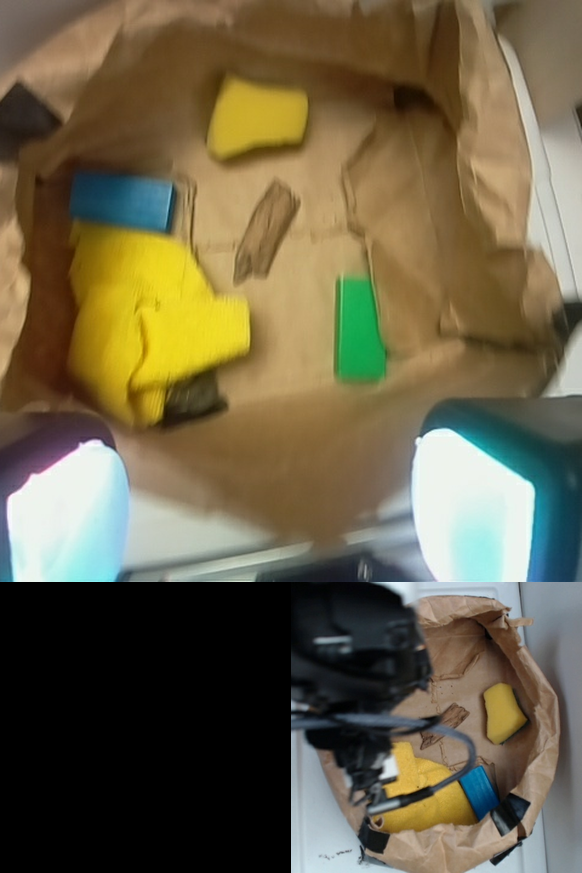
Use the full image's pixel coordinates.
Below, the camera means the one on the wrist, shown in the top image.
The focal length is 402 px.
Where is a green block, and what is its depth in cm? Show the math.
Location: (359, 327)
Edge pixels: (360, 276), (360, 382)
Size in pixels = 382 - 276 = 106 px
Real size ≈ 6.4 cm
Distance from the camera = focal length × real size / size in pixels = 402 × 6.4 / 106 = 24.3 cm
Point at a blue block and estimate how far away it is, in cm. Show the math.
Location: (123, 200)
Edge pixels: (70, 193), (174, 208)
Size in pixels = √((174 - 70)² + (208 - 193)²) = 105 px
Real size ≈ 6.5 cm
Distance from the camera = focal length × real size / size in pixels = 402 × 6.5 / 105 = 24.9 cm
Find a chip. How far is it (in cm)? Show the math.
Location: (264, 229)
Edge pixels: (241, 283), (288, 185)
Size in pixels = √((288 - 241)² + (283 - 185)²) = 109 px
Real size ≈ 6.9 cm
Distance from the camera = focal length × real size / size in pixels = 402 × 6.9 / 109 = 25.4 cm
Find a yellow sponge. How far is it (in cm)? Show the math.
Location: (254, 118)
Edge pixels: (211, 115), (304, 133)
Size in pixels = √((304 - 211)² + (133 - 115)²) = 95 px
Real size ≈ 5.5 cm
Distance from the camera = focal length × real size / size in pixels = 402 × 5.5 / 95 = 23.3 cm
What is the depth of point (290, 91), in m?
0.231
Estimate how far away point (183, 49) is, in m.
0.209
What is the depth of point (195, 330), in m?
0.215
